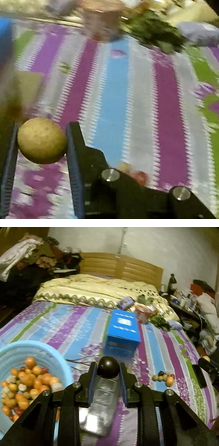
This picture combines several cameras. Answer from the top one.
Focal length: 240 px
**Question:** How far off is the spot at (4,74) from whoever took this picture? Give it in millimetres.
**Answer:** The spot at (4,74) sits about 335 mm away.

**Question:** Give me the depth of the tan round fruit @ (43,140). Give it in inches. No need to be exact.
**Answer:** The depth is 4 in.

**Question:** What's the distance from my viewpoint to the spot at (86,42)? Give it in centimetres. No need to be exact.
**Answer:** I'd say 66 cm.

